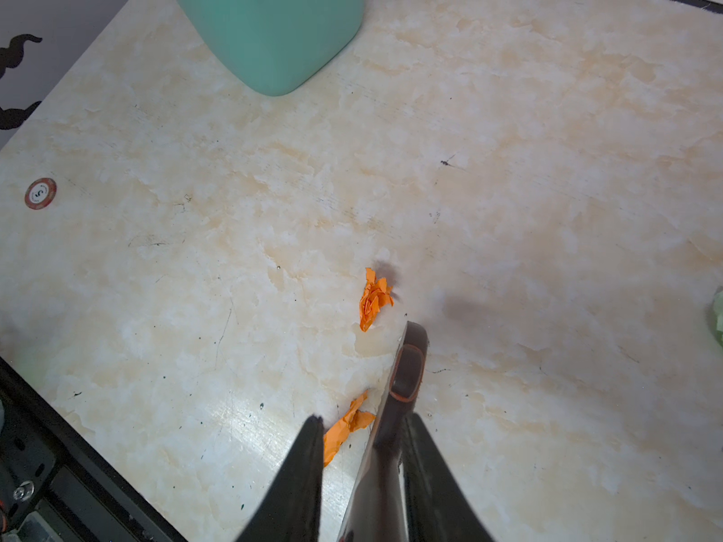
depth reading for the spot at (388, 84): 35.7 cm
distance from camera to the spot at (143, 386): 31.1 cm
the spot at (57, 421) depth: 31.3 cm
